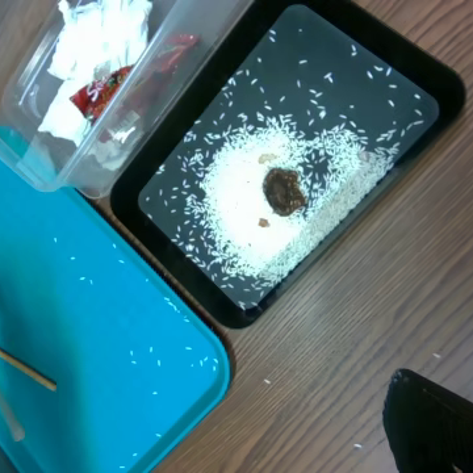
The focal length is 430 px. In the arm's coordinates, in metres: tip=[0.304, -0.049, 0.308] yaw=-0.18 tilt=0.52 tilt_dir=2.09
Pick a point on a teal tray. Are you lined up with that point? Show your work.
Teal tray: pixel (55, 289)
Spot straight below the gripper: (302, 261)
Gap right in the image ≈ -0.274 m
Gap up in the image ≈ -0.044 m
Image right, in the arm's axes = (cos(yaw), sin(yaw)) = (cos(-0.18), sin(-0.18)) = (0.984, -0.179)
Image up, in the arm's axes = (-sin(yaw), cos(yaw)) = (0.179, 0.984)
Move = gap right × image right + gap up × image up = -0.274 × (0.984, -0.179) + (-0.044) × (0.179, 0.984) = (-0.277, 0.006) m
Target = tip + move = (0.304, -0.049) + (-0.277, 0.006) = (0.027, -0.043) m
Length of the move = √((-0.277)² + 0.006²) = 0.277 m
Lined up (within 0.02 m)? 0.277 ≥ 0.02, so no
